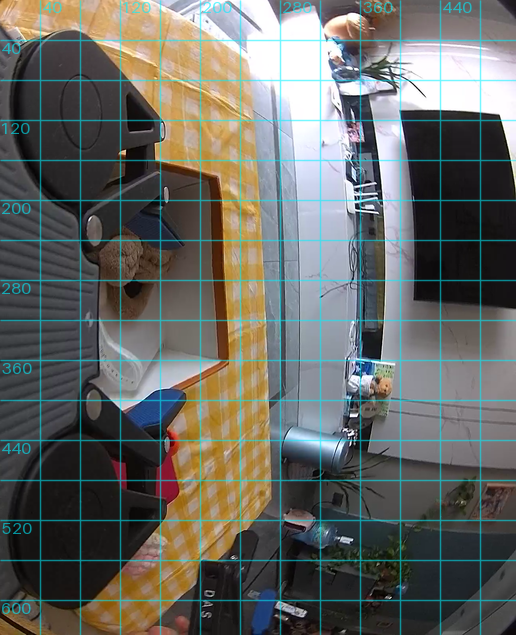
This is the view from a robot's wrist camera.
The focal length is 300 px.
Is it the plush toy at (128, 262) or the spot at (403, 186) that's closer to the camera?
The plush toy at (128, 262) sits closer.
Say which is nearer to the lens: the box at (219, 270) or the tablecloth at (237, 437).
The box is in front.
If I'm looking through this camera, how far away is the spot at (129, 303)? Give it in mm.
279 millimetres or so.
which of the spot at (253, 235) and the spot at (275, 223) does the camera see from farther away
The spot at (275, 223) is the more distant one.
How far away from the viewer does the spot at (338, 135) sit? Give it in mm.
The depth is 1419 millimetres.
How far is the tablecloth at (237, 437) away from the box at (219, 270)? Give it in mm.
roughly 383 millimetres
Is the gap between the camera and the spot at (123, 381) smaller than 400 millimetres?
yep
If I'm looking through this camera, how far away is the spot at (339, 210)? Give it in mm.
Approximately 1525 millimetres.
